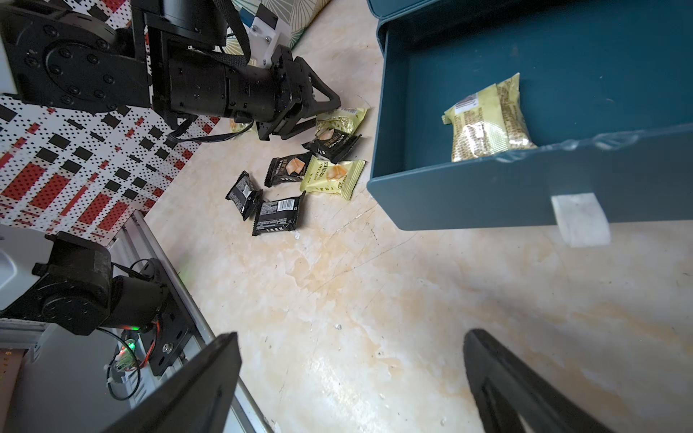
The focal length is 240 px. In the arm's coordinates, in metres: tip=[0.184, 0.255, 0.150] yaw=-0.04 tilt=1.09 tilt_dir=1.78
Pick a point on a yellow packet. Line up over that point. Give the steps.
Yellow packet: at (328, 178)
Going straight down, the gripper lands at: (420, 367)
Gap right in the picture ≈ -0.083 m
Gap up in the picture ≈ 0.197 m
Picture right, in the arm's axes = (cos(yaw), sin(yaw)) = (cos(-0.04), sin(-0.04)) = (0.999, -0.040)
Picture up, in the arm's axes = (-sin(yaw), cos(yaw)) = (0.040, 0.999)
Move = gap right × picture right + gap up × picture up = -0.083 × (0.999, -0.040) + 0.197 × (0.040, 0.999) = (-0.075, 0.200) m
New position = tip + move = (0.184, 0.255) + (-0.075, 0.200) = (0.109, 0.455) m
Distance to move = √((-0.075)² + 0.200²) = 0.214 m
Lined up already (within 0.02 m)? 0.214 ≥ 0.02, so no
